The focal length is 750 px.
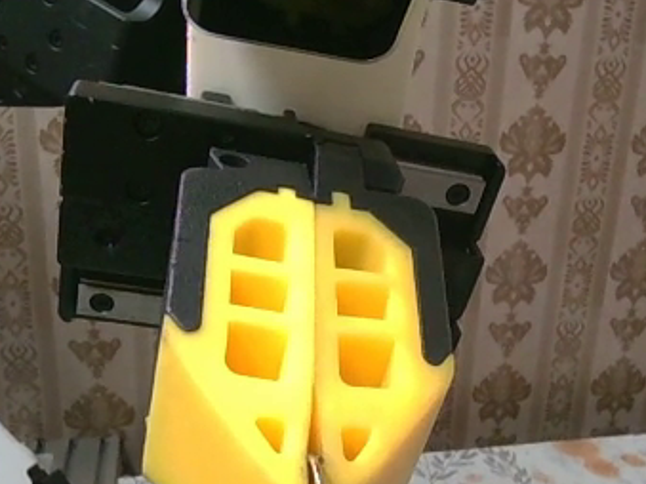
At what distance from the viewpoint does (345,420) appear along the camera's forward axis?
0.115m

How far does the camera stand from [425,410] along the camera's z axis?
0.121 m

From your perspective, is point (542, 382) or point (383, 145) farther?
point (542, 382)

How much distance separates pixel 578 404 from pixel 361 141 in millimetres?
750

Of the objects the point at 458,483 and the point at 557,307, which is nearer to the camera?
the point at 458,483

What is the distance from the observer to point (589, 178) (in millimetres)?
759

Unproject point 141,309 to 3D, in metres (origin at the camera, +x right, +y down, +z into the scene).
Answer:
(-0.045, 0.017, 0.184)

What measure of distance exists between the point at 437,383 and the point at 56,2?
7.34 inches

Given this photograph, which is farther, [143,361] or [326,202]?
[143,361]

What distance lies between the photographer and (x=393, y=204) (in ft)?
0.497

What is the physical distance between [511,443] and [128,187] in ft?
2.471

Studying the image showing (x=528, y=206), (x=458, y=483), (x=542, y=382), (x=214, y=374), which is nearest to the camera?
(x=214, y=374)

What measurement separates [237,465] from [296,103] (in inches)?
3.64

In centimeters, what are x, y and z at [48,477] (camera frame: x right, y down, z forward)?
(-14.9, 12.8, 39.3)

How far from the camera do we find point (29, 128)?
2.086 ft

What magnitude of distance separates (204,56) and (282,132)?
0.025 meters

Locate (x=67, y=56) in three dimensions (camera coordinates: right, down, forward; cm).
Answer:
(-8.3, -6.0, 24.5)

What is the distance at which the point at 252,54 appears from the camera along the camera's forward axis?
0.534 feet

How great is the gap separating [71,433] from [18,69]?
0.544 m

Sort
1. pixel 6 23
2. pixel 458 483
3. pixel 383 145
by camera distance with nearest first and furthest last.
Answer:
pixel 383 145 < pixel 6 23 < pixel 458 483

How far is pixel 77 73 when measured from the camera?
9.67 inches

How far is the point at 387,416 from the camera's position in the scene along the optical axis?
0.386 feet

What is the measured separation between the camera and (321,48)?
0.159 m
